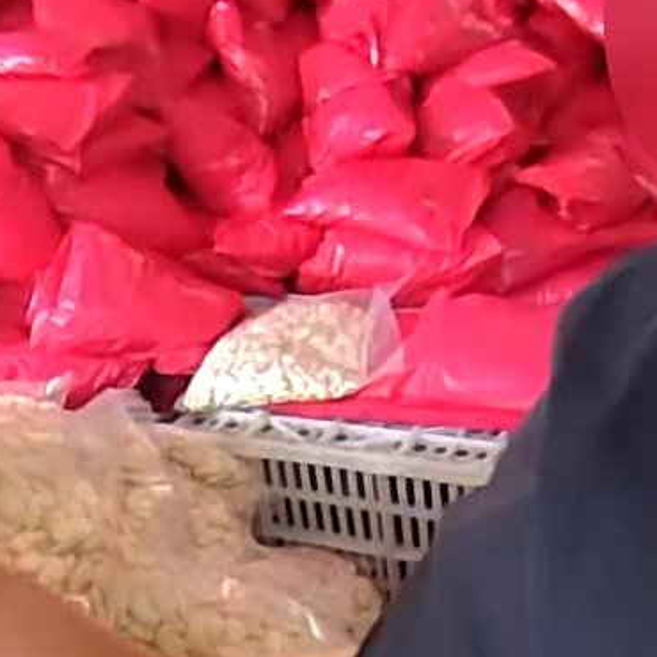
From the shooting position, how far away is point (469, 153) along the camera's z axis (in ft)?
4.536

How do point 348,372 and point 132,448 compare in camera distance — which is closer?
point 132,448

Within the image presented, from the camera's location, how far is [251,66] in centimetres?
152.3

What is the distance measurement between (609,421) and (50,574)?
409 millimetres

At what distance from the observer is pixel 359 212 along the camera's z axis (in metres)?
1.290

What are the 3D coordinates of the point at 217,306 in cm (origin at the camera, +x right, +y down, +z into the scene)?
(-12.6, -2.5, 119.6)

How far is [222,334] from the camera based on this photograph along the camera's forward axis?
1.190 metres

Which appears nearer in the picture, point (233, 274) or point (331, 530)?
point (331, 530)

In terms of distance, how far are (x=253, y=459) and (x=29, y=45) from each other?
0.617 m

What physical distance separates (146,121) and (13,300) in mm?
279

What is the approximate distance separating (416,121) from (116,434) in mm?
727

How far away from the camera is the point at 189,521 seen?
0.812 meters

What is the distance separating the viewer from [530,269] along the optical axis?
1358mm

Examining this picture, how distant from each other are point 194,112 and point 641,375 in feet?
3.935

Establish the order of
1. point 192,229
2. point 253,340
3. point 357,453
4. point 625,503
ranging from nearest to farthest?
point 625,503 < point 357,453 < point 253,340 < point 192,229

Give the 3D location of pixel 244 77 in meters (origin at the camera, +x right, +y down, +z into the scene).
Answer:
(-0.121, -0.359, 1.528)

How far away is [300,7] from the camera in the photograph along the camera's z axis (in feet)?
5.401

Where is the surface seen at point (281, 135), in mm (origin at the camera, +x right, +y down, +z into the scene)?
(-69, -279, 1551)

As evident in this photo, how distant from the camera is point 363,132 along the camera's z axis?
53.05 inches

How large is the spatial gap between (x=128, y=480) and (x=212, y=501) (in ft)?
0.442

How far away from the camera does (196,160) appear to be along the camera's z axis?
1.386 m

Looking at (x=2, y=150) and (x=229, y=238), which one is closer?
(x=2, y=150)

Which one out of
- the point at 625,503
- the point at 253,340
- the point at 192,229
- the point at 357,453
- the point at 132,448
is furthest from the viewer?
the point at 192,229
